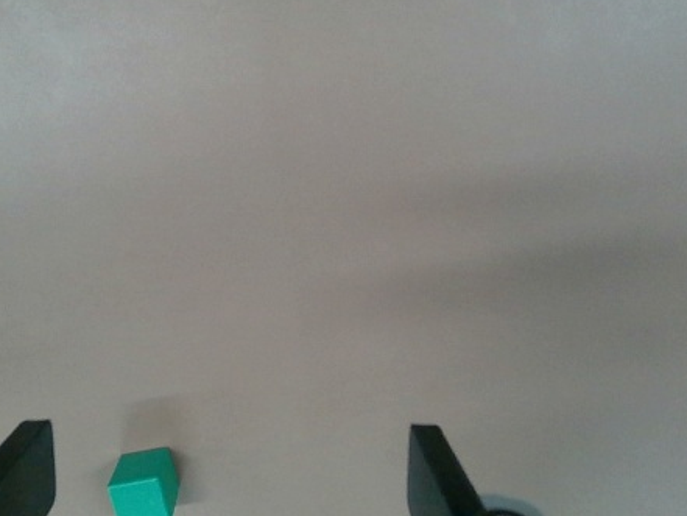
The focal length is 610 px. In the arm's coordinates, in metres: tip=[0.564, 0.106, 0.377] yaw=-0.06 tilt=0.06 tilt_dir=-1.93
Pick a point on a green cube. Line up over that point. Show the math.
Green cube: pixel (144, 482)
Where the gripper would land: (269, 210)
Gap right in the image ~ -0.117 m
Gap up in the image ~ -0.242 m
Image right, in the arm's axes = (cos(yaw), sin(yaw)) = (cos(-0.06), sin(-0.06)) = (0.998, -0.060)
Image up, in the arm's axes = (-sin(yaw), cos(yaw)) = (0.060, 0.998)
Move = gap right * image right + gap up * image up = -0.117 * (0.998, -0.060) + (-0.242) * (0.060, 0.998) = (-0.131, -0.234) m
Goal = tip + move = (0.564, 0.106) + (-0.131, -0.234) = (0.433, -0.128) m
Distance to move = sqrt((-0.131)**2 + (-0.234)**2) = 0.268 m
Lined up before the move (within 0.02 m)? 0.268 >= 0.02, so no
